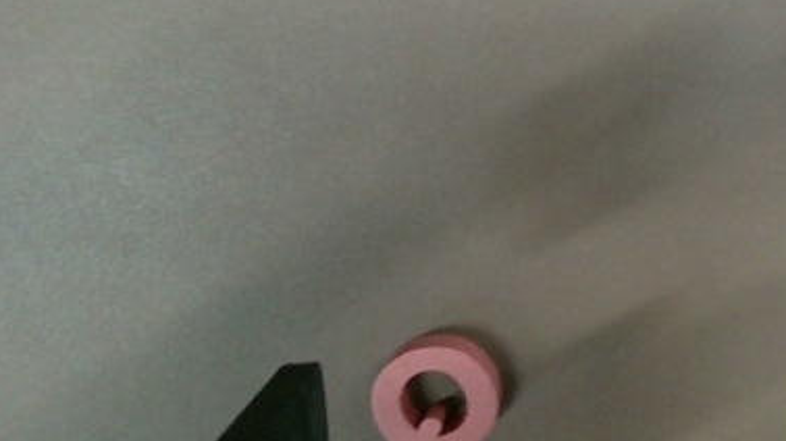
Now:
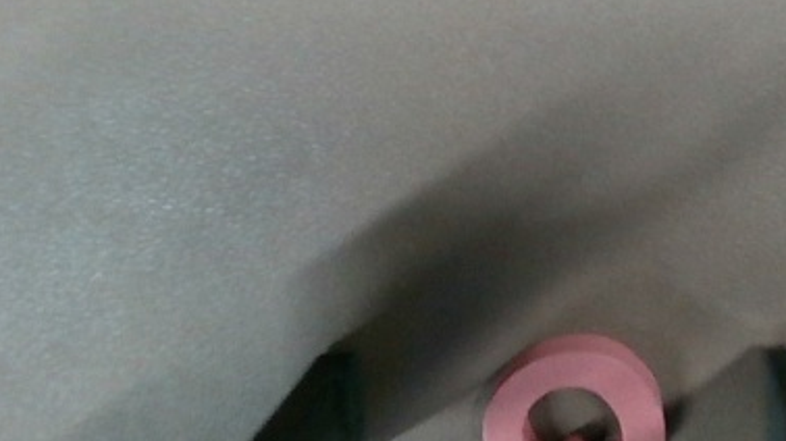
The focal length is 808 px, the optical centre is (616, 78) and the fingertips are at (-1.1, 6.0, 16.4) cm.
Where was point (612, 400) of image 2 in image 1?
[462, 381]
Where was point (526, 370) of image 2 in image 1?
[406, 356]
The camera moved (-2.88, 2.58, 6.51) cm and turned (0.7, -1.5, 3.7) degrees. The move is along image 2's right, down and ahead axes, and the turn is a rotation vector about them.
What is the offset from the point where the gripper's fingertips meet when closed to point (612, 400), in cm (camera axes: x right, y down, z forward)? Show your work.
In image 1: (462, 381)
Lens distortion: small
Corrected for the turn = (462, 381) rotated by (-0.7, 1.5, -3.7) degrees = (503, 400)
Shift in x = 503 - 612 = -109 px
Pixels from centre = 503 - 616 = -113 px
Depth = (focal length * move right - pixels from centre * move ahead) / shift = (808 * (-2.88) - (-113) * 6.51) / (-109) = (-2327.04 - (-735.63)) / (-109) = -1591.41 / (-109) = 14.6 cm
Right of the camera = (x - centre x) * depth / focal length = (612 - 616) * 14.6 / 808 = -0.1 cm
Down from the camera = (y - centre y) * depth / focal length = (400 - 78) * 14.6 / 808 = 5.8 cm
Offset = (right, down, depth) - fingertips = (-0.1, 5.8, 14.6) - (-1.1, 6.0, 16.4) = (1.0, -0.2, -1.8) cm
Is that point where the fingertips would close? yes
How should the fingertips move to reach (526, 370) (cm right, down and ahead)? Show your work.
In image 1: (406, 356)
Lens distortion: small
Corrected for the turn = (406, 356) rotated by (-0.7, 1.5, -3.7) degrees = (446, 378)
Shift in x = 446 - 526 = -80 px
Pixels from centre = 446 - 616 = -170 px
Depth = (focal length * move right - pixels from centre * move ahead) / shift = (808 * (-2.88) - (-170) * 6.51) / (-80) = (-2327.04 - (-1106.7)) / (-80) = -1220.34 / (-80) = 15.3 cm
Right of the camera = (x - centre x) * depth / focal length = (526 - 616) * 15.3 / 808 = -1.7 cm
Down from the camera = (y - centre y) * depth / focal length = (370 - 78) * 15.3 / 808 = 5.5 cm
Offset = (right, down, depth) - fingertips = (-1.7, 5.5, 15.3) - (-1.1, 6.0, 16.4) = (-0.6, -0.5, -1.1) cm
Is that point where the fingertips would close? yes
